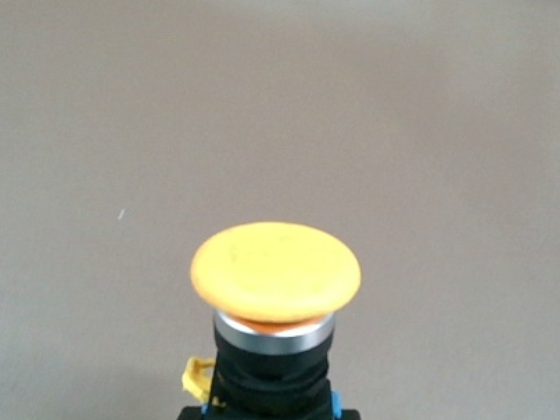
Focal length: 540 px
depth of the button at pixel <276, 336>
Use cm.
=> ~12.4cm.
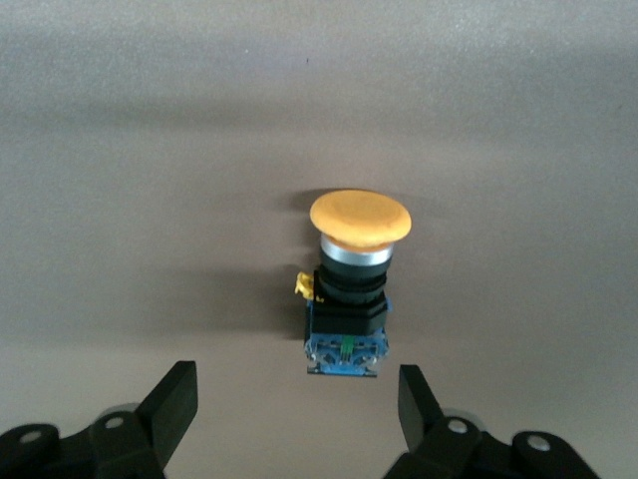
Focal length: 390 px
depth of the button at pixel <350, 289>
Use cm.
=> ~15.3cm.
